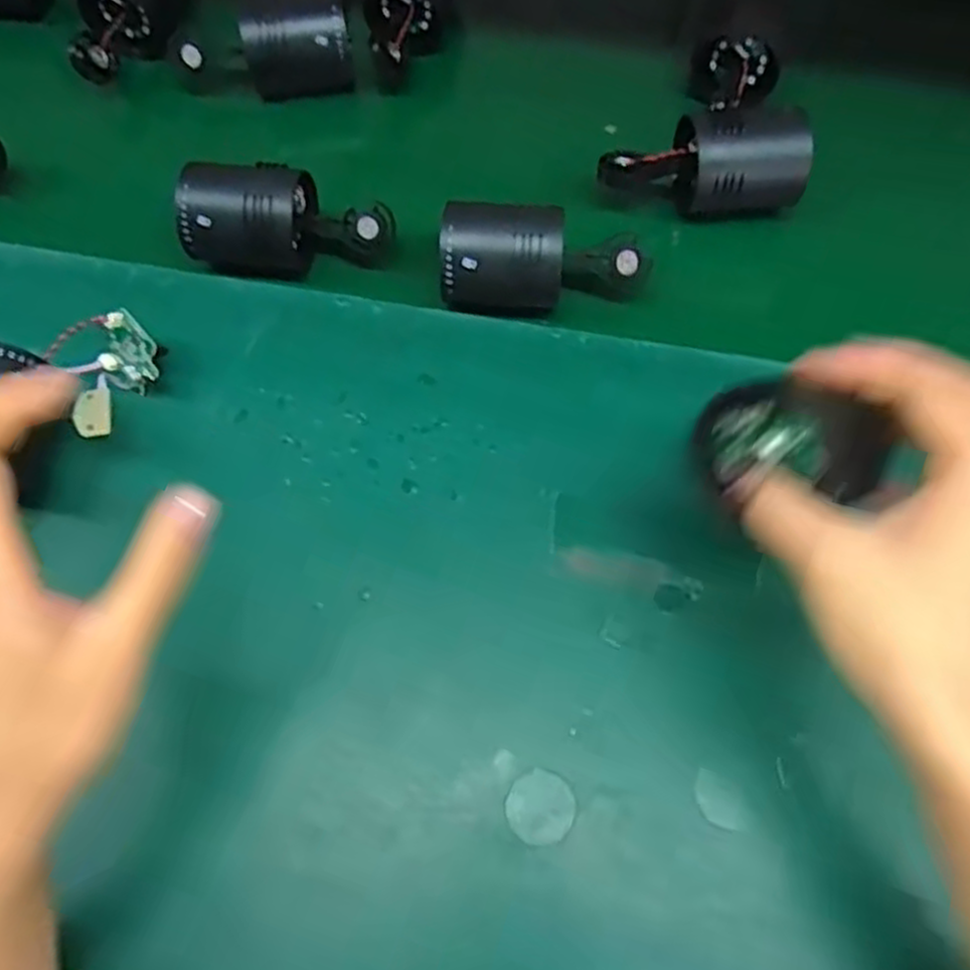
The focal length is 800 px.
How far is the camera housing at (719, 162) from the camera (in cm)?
46.8
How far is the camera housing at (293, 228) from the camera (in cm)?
45.6
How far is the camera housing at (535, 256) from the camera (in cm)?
45.0
